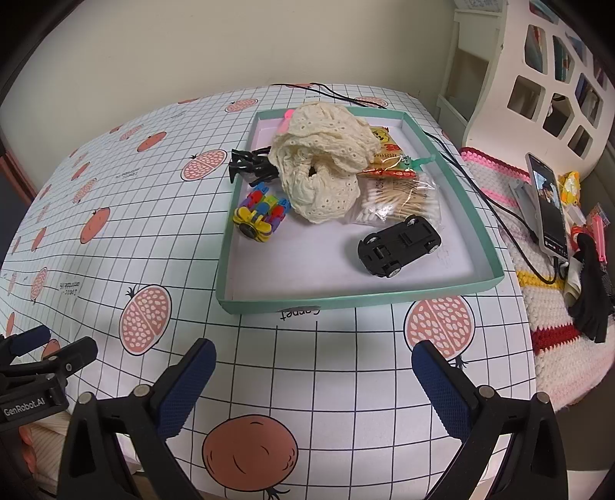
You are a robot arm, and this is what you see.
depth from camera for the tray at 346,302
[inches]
~6.2 in.
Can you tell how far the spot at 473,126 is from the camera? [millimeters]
~255 mm.
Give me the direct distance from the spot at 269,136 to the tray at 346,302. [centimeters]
~26.5 cm.
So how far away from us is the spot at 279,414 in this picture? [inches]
~5.5 in.
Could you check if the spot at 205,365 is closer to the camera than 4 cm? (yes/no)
No.
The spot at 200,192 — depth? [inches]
~9.7 in.
